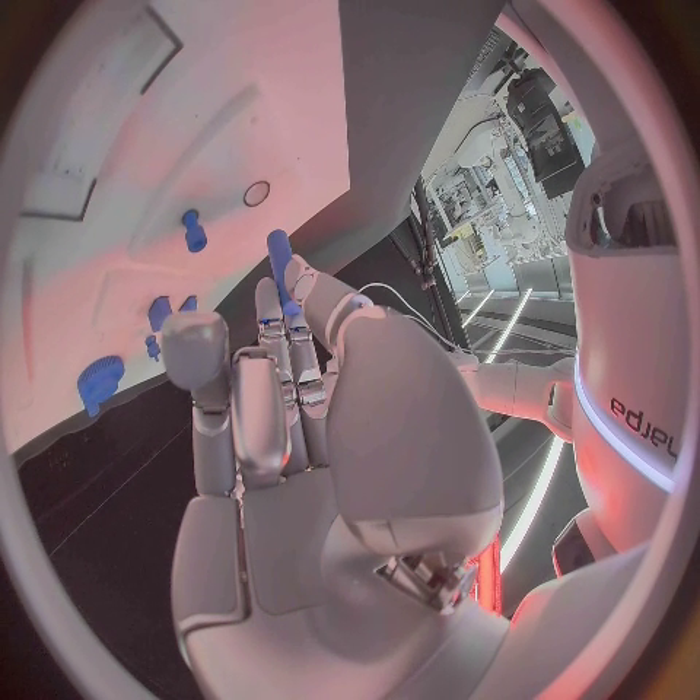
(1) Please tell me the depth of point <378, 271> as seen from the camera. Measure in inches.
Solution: 25.4 in.
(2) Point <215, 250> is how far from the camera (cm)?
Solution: 14.2 cm.
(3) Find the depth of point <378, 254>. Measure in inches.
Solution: 25.1 in.
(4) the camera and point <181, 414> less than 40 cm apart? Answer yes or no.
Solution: No.
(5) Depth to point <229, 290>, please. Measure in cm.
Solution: 23.2 cm.
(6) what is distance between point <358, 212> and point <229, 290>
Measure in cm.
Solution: 22.0 cm.
